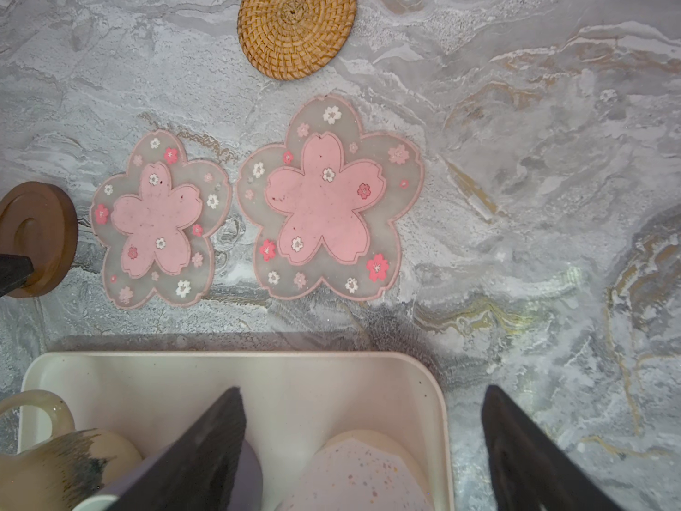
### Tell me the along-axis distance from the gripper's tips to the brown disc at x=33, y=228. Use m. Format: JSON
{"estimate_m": 0.218}

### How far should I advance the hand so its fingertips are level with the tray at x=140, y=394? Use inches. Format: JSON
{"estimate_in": 4.7}

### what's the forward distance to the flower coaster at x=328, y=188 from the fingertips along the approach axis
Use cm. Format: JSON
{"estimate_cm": 16.9}

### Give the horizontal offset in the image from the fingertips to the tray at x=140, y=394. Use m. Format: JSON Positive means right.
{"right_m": -0.187}

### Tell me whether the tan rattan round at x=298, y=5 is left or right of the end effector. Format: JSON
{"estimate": "left"}

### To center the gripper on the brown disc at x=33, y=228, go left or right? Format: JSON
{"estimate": "left"}

